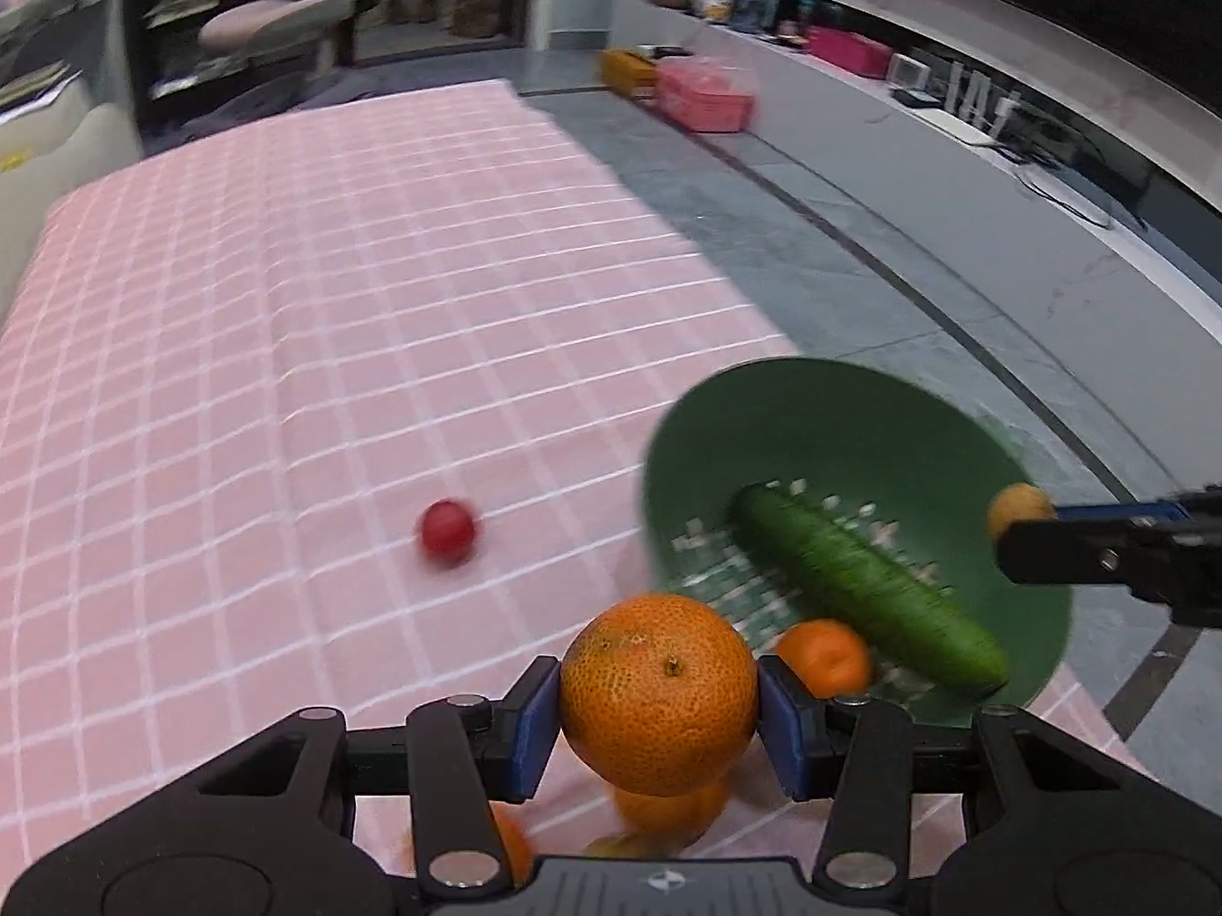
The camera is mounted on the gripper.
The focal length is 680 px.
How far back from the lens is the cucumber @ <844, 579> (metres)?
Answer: 0.293 metres
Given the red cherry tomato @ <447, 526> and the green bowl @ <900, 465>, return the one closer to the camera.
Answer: the red cherry tomato
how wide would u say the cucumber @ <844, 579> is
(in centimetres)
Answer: 3.6 centimetres
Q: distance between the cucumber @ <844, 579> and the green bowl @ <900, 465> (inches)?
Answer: 3.6 inches
